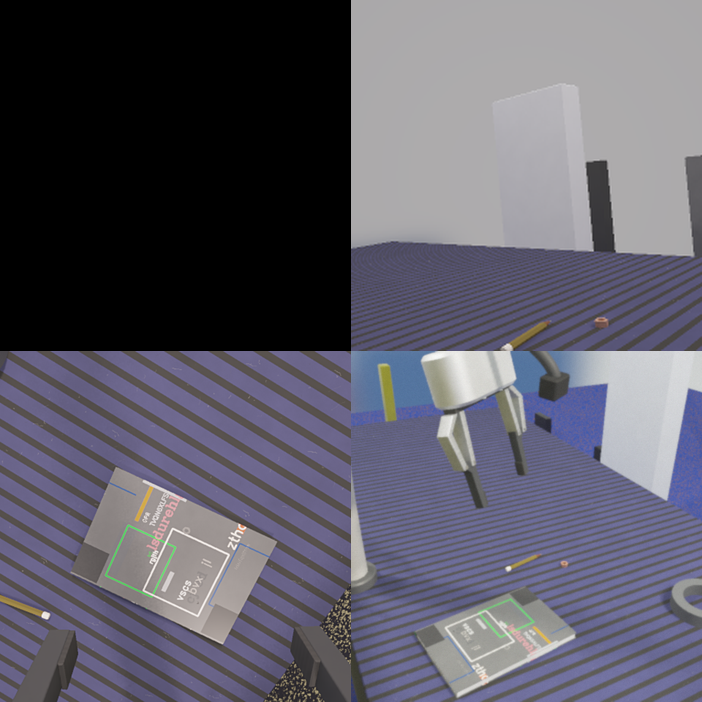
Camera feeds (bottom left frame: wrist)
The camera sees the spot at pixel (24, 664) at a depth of 44 centimeters.
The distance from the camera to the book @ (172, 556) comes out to 41 centimeters.
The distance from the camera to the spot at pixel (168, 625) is 43 centimeters.
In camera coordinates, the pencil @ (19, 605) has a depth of 42 centimeters.
